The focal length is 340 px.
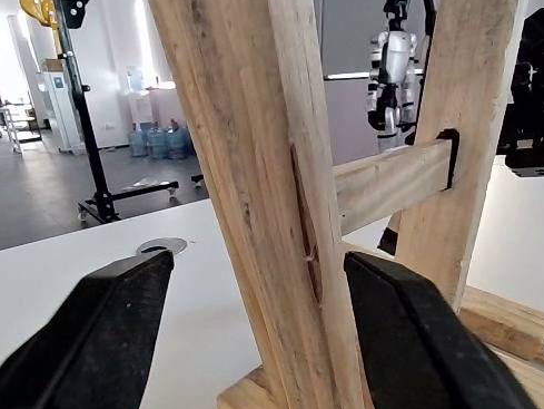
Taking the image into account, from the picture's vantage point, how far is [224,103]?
0.095 meters

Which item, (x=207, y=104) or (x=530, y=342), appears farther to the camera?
(x=530, y=342)

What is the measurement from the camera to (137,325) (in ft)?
0.238

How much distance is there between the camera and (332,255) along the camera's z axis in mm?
111

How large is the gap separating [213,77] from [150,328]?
0.067m

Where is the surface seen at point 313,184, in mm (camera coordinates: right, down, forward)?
(12, -6, 101)

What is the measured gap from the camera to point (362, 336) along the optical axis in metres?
0.083

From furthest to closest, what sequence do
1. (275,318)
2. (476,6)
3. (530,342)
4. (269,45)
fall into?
1. (530,342)
2. (476,6)
3. (275,318)
4. (269,45)

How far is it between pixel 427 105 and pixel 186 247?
292mm

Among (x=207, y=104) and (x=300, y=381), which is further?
(x=300, y=381)

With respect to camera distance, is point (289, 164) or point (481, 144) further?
point (481, 144)

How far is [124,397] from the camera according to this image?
64mm

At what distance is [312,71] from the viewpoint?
9.6 cm

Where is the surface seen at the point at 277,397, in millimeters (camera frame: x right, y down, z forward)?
(3, 90, 152)

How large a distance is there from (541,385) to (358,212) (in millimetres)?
163

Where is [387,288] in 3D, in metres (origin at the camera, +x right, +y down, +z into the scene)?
(0.025, 0.018, 0.071)

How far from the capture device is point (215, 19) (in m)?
0.089

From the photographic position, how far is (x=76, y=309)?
0.203 feet

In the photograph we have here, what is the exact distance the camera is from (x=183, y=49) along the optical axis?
0.094m

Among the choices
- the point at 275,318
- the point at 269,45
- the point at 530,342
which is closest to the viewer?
the point at 269,45

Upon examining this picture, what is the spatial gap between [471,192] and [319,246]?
11.0 cm

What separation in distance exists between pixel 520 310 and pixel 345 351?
0.190 meters

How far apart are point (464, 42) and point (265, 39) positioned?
12.5 cm
